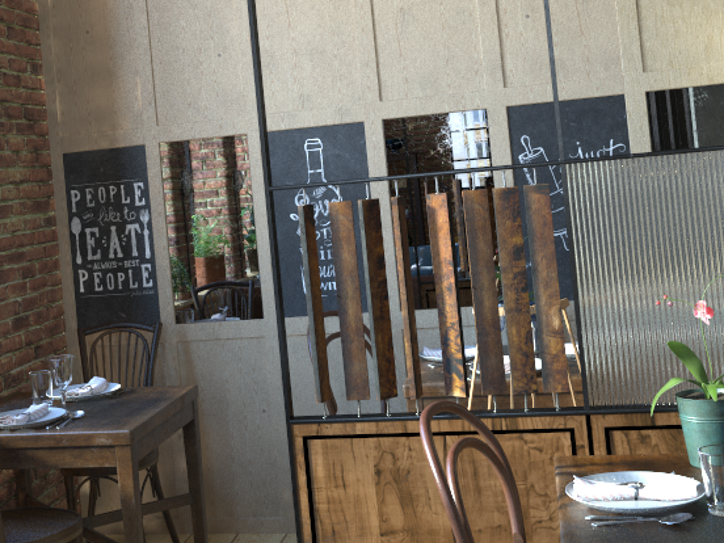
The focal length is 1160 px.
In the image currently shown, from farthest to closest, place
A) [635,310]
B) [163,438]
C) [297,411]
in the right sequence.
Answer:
[297,411] → [163,438] → [635,310]

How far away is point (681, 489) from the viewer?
247cm

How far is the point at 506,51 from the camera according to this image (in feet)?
15.0

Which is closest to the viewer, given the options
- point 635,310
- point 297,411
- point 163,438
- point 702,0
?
point 635,310

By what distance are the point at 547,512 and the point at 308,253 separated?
84 cm

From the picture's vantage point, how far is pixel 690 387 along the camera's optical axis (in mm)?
2887

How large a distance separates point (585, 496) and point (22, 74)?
3097 millimetres

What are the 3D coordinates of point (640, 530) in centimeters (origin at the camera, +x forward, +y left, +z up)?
(232, -51, -48)

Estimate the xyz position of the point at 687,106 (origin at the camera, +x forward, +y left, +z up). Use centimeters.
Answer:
(450, -120, 62)

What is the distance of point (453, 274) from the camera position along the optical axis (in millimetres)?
2906

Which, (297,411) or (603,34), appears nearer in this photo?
(603,34)

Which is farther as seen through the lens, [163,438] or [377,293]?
[163,438]

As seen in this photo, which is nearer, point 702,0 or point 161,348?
point 702,0

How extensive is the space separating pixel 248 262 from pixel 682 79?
71.4 inches

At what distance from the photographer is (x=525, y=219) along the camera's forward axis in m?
4.62

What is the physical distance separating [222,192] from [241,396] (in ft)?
2.79

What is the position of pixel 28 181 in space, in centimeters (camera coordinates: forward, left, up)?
(461, 136, 36)

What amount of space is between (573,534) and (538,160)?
2468 mm

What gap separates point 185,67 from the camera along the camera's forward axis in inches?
187

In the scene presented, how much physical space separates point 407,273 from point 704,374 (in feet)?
2.31

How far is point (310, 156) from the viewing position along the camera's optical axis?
471 centimetres

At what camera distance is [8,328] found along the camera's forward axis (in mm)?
4359

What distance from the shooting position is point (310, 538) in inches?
119
